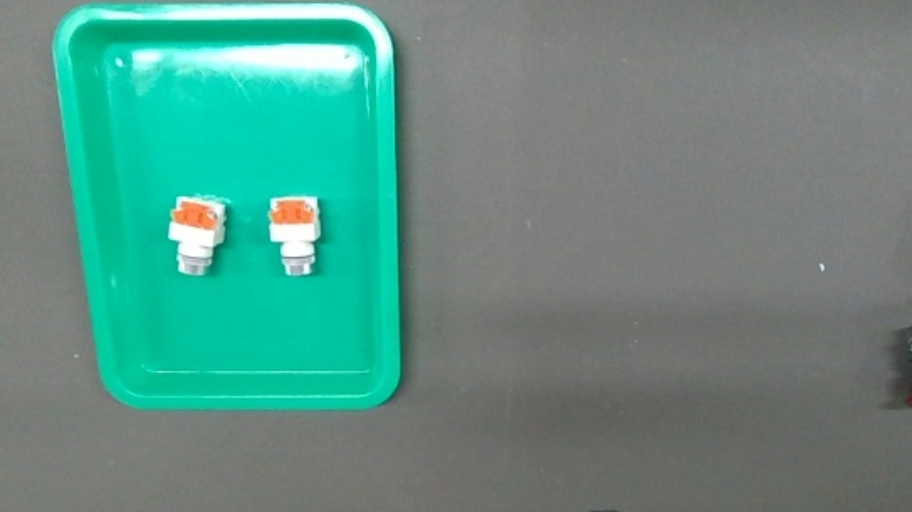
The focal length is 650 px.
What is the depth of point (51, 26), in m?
0.523
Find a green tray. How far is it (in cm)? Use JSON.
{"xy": [242, 106], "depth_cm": 53.8}
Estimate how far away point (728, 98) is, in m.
0.535
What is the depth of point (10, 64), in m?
0.530
